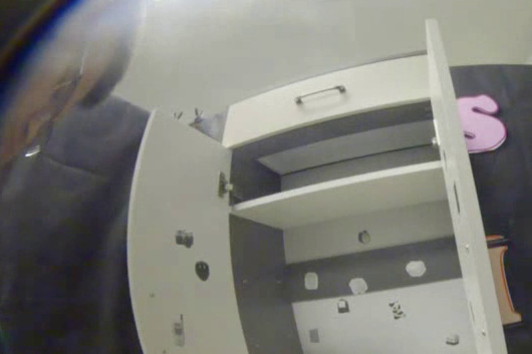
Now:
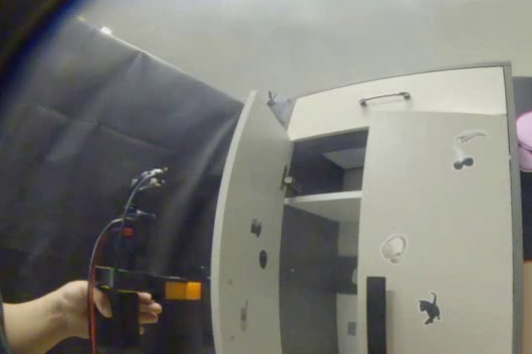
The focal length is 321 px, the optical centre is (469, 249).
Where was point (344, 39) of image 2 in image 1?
[262, 50]
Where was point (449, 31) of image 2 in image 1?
[364, 32]
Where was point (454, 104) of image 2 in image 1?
[388, 92]
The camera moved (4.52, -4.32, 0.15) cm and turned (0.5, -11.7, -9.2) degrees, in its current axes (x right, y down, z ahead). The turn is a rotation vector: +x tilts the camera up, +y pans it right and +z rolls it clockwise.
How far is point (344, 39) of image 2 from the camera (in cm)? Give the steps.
Match in image 1: (262, 50)
Lens distortion: too large to triangulate
Estimated depth ≈ 182.4 cm
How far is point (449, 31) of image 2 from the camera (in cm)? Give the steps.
Match in image 1: (364, 32)
Lens distortion: too large to triangulate
Estimated depth ≈ 189.9 cm
